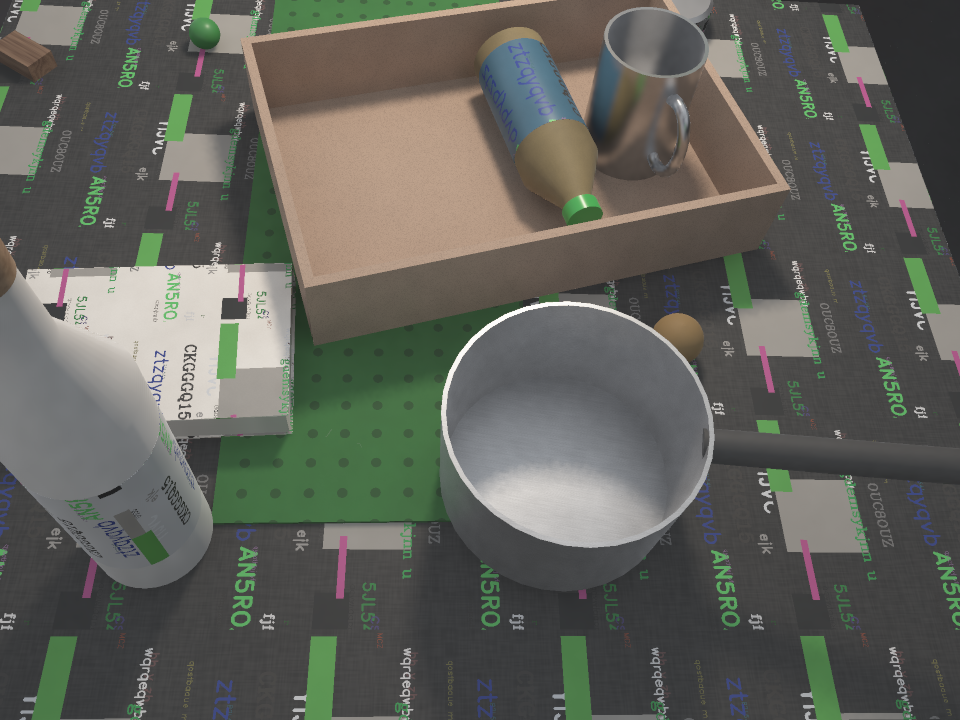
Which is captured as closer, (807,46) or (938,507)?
(938,507)

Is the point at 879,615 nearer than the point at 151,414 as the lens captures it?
No

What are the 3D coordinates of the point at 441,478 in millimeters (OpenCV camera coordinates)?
(-26, 80, 591)

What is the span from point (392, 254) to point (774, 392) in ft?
1.049

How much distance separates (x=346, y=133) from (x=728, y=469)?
43.1 cm

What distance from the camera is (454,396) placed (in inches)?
22.91

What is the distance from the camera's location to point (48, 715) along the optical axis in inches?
20.53

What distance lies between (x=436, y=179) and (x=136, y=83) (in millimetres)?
293

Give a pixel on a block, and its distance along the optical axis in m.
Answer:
[26, 56], 0.777 m

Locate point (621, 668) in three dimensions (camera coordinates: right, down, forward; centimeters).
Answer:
(9.1, 19.7, 56.1)

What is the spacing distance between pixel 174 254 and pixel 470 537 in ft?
1.105

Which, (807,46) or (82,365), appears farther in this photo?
(807,46)

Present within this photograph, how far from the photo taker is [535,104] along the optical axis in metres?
0.718

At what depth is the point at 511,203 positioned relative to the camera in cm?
74.7

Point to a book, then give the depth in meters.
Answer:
(193, 337), 0.625 meters

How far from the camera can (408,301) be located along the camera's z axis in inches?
25.65

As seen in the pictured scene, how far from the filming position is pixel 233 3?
0.860m

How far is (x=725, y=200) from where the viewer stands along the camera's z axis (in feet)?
2.197

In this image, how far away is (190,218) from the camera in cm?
72.0
